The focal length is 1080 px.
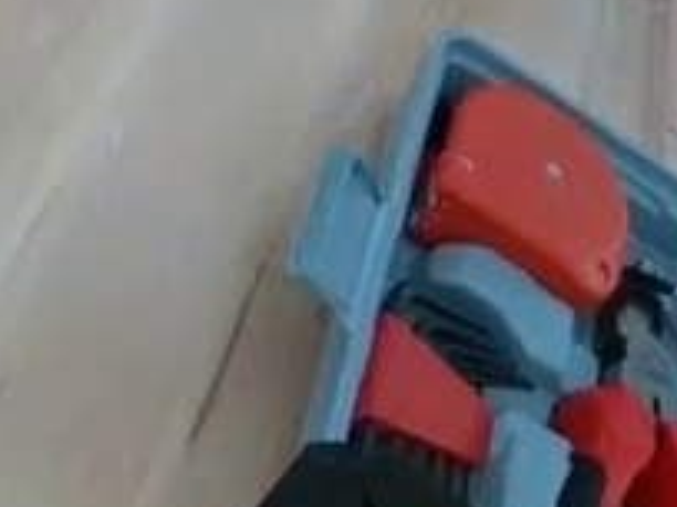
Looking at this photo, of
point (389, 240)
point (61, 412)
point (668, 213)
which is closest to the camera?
point (61, 412)

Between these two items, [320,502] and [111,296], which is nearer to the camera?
[320,502]

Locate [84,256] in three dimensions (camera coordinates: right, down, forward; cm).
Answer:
(-5.5, 0.1, 23.0)

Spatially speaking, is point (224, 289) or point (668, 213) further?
point (668, 213)

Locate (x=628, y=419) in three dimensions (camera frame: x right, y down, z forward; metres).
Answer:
(0.069, 0.040, 0.260)

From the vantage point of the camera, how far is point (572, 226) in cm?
28.6

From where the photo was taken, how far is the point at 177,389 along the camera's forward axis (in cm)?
22.4

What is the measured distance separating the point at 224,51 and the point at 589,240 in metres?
0.109

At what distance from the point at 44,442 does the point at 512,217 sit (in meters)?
0.132

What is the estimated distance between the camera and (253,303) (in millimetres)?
249

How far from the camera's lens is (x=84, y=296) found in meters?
0.224

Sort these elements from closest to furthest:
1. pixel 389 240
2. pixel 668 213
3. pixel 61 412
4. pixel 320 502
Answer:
pixel 320 502 < pixel 61 412 < pixel 389 240 < pixel 668 213

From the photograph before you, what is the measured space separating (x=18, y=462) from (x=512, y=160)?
0.155 meters

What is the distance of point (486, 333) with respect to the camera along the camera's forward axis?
0.264 m

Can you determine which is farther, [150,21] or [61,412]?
[150,21]

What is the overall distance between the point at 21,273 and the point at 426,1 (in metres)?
0.190

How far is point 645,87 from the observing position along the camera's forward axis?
1.334ft

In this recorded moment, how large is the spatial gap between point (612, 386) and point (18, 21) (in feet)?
0.559

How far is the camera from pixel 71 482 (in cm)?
20.0

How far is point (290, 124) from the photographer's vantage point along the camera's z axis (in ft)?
0.950

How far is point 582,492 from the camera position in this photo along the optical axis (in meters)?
0.243

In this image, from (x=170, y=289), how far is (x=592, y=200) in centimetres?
12.4

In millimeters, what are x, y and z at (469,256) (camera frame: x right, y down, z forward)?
(32, 1, 270)
